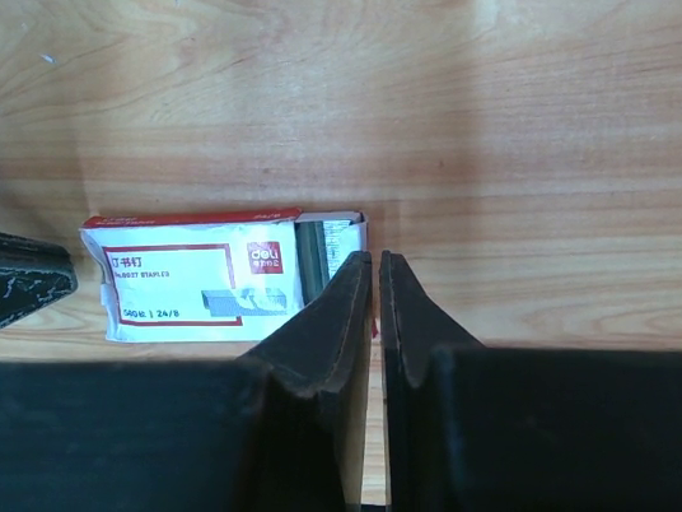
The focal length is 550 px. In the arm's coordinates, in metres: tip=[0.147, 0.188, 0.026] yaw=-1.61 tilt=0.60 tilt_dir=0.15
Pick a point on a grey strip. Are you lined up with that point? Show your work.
Grey strip: at (313, 255)
Going straight down, the gripper lands at: (365, 245)
Offset right in the image ≈ -0.012 m
Offset up in the image ≈ 0.002 m
Image right, in the arm's axes = (cos(yaw), sin(yaw)) = (cos(-1.61), sin(-1.61)) = (-0.039, -0.999)
Image up, in the arm's axes = (-sin(yaw), cos(yaw)) = (0.999, -0.039)
Move = offset right × image right + offset up × image up = -0.012 × (-0.039, -0.999) + 0.002 × (0.999, -0.039) = (0.002, 0.012) m
Target = tip + move = (0.147, 0.188) + (0.002, 0.012) = (0.149, 0.200) m
Distance to move = √(0.002² + 0.012²) = 0.012 m
Lined up (within 0.02 m)? 0.012 < 0.02, so yes
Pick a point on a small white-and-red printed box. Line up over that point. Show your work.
Small white-and-red printed box: at (199, 280)
Going straight down, the gripper lands at: (365, 245)
Offset right in the image ≈ -0.048 m
Offset up in the image ≈ -0.007 m
Image right, in the arm's axes = (cos(yaw), sin(yaw)) = (cos(-1.61), sin(-1.61)) = (-0.039, -0.999)
Image up, in the arm's axes = (-sin(yaw), cos(yaw)) = (0.999, -0.039)
Move = offset right × image right + offset up × image up = -0.048 × (-0.039, -0.999) + (-0.007) × (0.999, -0.039) = (-0.005, 0.048) m
Target = tip + move = (0.147, 0.188) + (-0.005, 0.048) = (0.142, 0.236) m
Distance to move = √((-0.005)² + 0.048²) = 0.048 m
Lined up already (within 0.02 m)? 0.048 ≥ 0.02, so no
